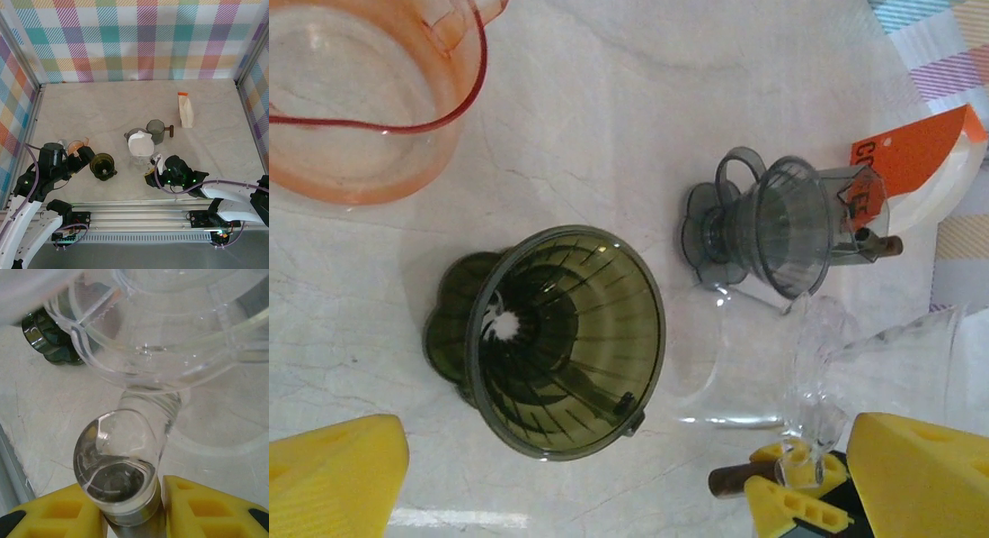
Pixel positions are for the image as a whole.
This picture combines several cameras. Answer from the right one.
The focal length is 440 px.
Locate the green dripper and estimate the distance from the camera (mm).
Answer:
(565, 341), 255 mm

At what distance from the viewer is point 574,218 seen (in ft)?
0.971

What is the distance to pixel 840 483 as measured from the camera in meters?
0.306

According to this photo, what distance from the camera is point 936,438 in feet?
0.254

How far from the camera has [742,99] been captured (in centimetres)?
41.9

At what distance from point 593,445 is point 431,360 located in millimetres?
98

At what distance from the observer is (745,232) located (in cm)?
33.3

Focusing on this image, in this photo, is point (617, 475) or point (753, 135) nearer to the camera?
point (617, 475)

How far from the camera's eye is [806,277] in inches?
13.60

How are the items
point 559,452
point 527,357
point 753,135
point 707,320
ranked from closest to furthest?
point 559,452 → point 527,357 → point 707,320 → point 753,135

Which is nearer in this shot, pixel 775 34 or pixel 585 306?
pixel 585 306

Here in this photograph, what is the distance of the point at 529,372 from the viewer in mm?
242

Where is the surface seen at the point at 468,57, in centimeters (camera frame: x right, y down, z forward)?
(-9.2, -12.2, 25.1)

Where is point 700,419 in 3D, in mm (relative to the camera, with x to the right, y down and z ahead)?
(60, 128, 375)

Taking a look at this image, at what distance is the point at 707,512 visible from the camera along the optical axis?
0.379m

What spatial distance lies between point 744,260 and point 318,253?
0.917ft

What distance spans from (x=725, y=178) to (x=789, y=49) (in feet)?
0.677

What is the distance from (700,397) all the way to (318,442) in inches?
13.03
